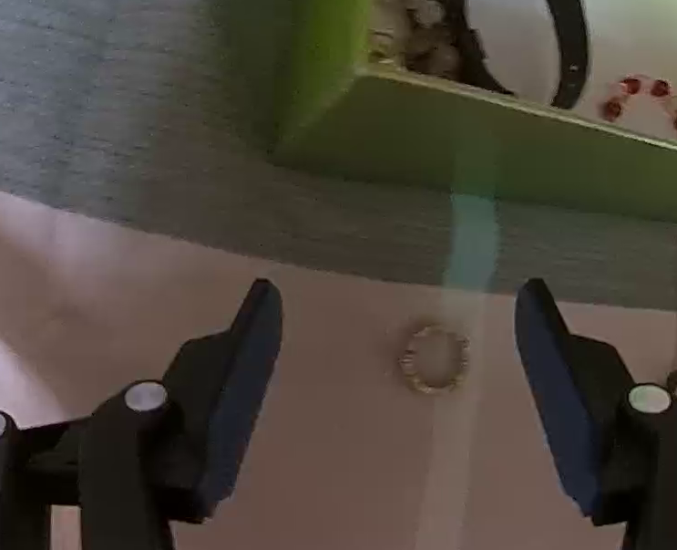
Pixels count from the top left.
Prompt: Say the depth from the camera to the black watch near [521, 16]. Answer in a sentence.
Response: The camera is separated from the black watch near [521, 16] by 7.4 inches.

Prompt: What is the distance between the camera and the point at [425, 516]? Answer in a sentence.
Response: From where the picture was taken, the point at [425, 516] is about 6.4 inches away.

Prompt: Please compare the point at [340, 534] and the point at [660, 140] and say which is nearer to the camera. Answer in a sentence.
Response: The point at [340, 534] and the point at [660, 140] differ in depth, and the closer of them is the point at [660, 140].

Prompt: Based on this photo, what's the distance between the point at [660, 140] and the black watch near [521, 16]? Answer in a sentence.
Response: The segment joining the point at [660, 140] and the black watch near [521, 16] has a length of 4.1 inches.

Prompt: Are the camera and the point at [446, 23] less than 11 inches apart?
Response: yes

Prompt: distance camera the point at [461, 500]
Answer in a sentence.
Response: The distance from the camera to the point at [461, 500] is 6.6 inches.

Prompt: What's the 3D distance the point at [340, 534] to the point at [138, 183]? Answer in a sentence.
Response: The distance from the point at [340, 534] to the point at [138, 183] is 4.5 inches.

